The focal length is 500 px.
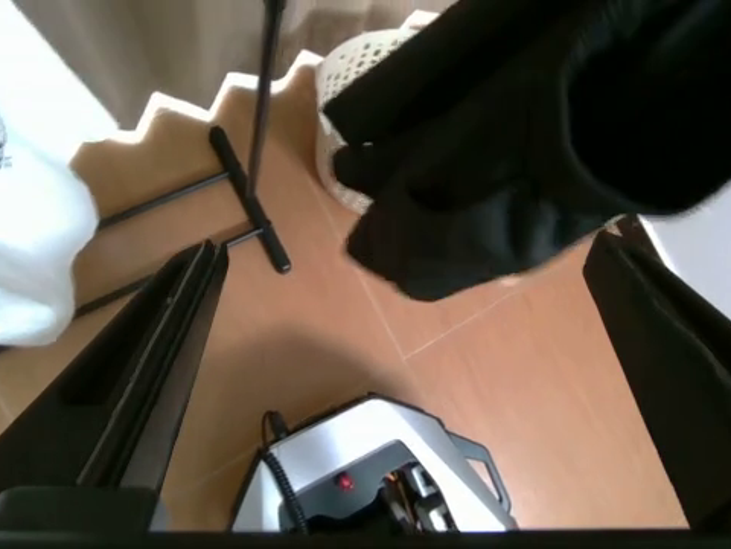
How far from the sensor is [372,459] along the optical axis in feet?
3.257

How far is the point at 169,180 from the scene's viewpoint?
1232 millimetres

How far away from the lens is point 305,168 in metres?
1.323

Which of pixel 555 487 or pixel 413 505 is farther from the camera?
pixel 555 487

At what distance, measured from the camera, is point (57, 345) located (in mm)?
1105

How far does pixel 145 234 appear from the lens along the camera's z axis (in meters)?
1.193

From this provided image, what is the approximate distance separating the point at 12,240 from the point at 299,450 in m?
0.596

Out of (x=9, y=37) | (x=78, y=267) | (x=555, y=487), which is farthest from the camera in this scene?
(x=555, y=487)

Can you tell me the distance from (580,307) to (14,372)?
1.450m

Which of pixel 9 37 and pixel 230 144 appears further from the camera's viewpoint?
pixel 230 144

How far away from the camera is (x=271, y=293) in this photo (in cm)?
124.2

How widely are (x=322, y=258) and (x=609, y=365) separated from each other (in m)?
0.893

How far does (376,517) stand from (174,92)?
42.08 inches

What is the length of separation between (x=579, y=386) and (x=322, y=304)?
2.539ft

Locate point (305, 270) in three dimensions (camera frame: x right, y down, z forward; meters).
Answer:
(-0.152, -0.011, 1.272)

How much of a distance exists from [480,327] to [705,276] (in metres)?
0.666

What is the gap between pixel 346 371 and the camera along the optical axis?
1.252 meters

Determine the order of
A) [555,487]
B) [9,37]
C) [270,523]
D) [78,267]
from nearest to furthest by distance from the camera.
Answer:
[9,37]
[270,523]
[78,267]
[555,487]

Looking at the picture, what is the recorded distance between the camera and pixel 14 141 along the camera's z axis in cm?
62.0

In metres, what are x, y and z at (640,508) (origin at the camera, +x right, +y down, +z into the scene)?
(0.777, 0.661, 1.393)

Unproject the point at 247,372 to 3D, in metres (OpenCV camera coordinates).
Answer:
(-0.281, 0.233, 1.195)

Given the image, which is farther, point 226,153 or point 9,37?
point 226,153

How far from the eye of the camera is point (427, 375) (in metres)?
1.305
